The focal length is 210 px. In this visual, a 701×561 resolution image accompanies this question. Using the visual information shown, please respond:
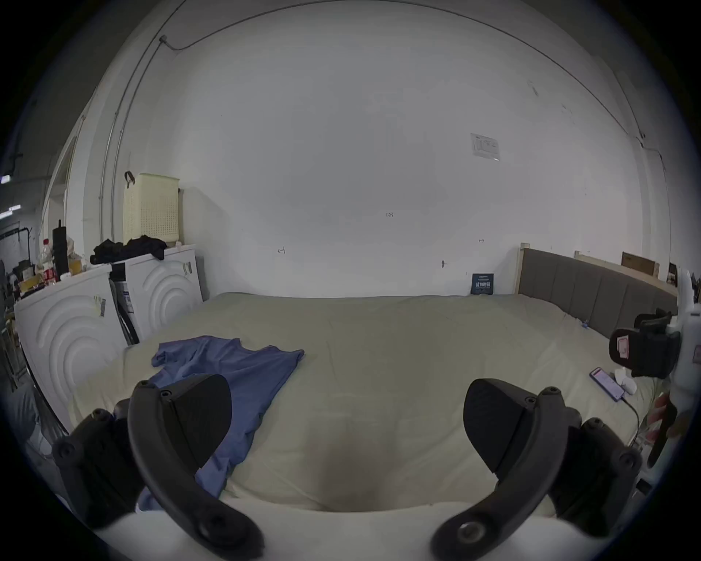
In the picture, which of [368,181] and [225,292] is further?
[225,292]

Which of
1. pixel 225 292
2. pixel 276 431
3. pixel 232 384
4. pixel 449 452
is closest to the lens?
pixel 449 452

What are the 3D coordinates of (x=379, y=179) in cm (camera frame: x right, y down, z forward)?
(16.5, -57.8, 108.4)

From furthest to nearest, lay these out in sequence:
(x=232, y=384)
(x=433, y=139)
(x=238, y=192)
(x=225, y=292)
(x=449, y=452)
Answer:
1. (x=225, y=292)
2. (x=238, y=192)
3. (x=433, y=139)
4. (x=232, y=384)
5. (x=449, y=452)

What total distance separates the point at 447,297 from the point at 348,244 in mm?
651

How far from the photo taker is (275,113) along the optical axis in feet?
3.223

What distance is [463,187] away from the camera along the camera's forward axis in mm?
1065

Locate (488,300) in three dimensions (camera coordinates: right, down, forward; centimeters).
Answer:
(78.7, 11.1, 101.8)

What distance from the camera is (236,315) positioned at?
869 mm

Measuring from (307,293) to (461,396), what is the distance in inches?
40.33

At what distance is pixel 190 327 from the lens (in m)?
0.711

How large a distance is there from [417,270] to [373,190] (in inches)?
21.01

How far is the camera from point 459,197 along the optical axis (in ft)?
3.550

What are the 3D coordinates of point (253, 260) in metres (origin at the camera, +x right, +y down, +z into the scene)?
(-0.621, -0.130, 1.226)

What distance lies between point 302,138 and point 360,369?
124.9cm

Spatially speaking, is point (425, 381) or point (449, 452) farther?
point (425, 381)

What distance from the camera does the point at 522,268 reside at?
1.061 metres

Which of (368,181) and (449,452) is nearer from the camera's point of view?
(449,452)

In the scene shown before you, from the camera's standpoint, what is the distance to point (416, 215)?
3.691 feet

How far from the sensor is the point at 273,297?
1168mm

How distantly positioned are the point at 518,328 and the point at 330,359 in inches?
30.06

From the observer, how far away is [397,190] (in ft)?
3.592

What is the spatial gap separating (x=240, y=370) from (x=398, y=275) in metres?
0.981
